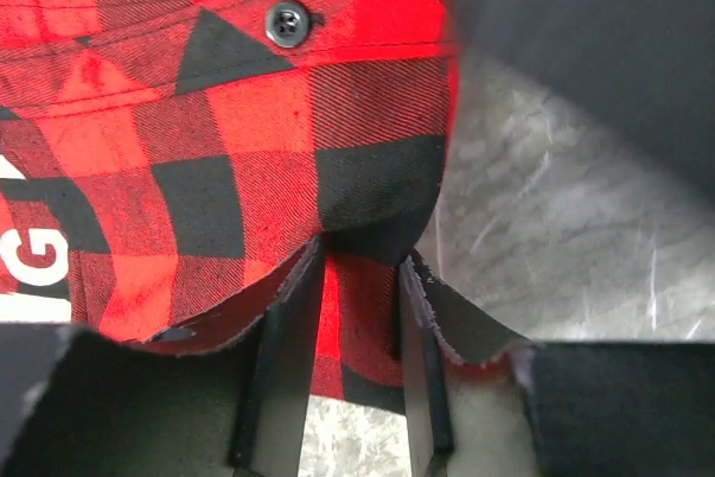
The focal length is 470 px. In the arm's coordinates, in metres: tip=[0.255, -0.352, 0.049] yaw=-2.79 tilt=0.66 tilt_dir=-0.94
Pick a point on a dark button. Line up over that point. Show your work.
Dark button: pixel (288, 20)
Spot straight below the gripper: (361, 247)
Offset right in the image ≈ -0.023 m
Offset up in the image ≈ 0.070 m
Image right, in the arm's axes = (cos(yaw), sin(yaw)) = (cos(-2.79), sin(-2.79)) = (-0.939, -0.344)
Image up, in the arm's axes = (-sin(yaw), cos(yaw)) = (0.344, -0.939)
Move = offset right × image right + offset up × image up = -0.023 × (-0.939, -0.344) + 0.070 × (0.344, -0.939) = (0.046, -0.058) m
New position = tip + move = (0.255, -0.352) + (0.046, -0.058) = (0.301, -0.410) m
Length of the move = √(0.046² + (-0.058)²) = 0.074 m
Lined up already (within 0.02 m)? 0.074 ≥ 0.02, so no
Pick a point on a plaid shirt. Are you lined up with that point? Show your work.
Plaid shirt: pixel (180, 150)
Spot straight below the gripper: (361, 247)
Offset right in the image ≈ -0.074 m
Offset up in the image ≈ 0.027 m
Image right, in the arm's axes = (cos(yaw), sin(yaw)) = (cos(-2.79), sin(-2.79)) = (-0.939, -0.344)
Image up, in the arm's axes = (-sin(yaw), cos(yaw)) = (0.344, -0.939)
Move = offset right × image right + offset up × image up = -0.074 × (-0.939, -0.344) + 0.027 × (0.344, -0.939) = (0.079, 0.000) m
New position = tip + move = (0.255, -0.352) + (0.079, 0.000) = (0.334, -0.352) m
Length of the move = √(0.079² + 0.000²) = 0.079 m
Lined up (within 0.02 m)? 0.079 ≥ 0.02, so no
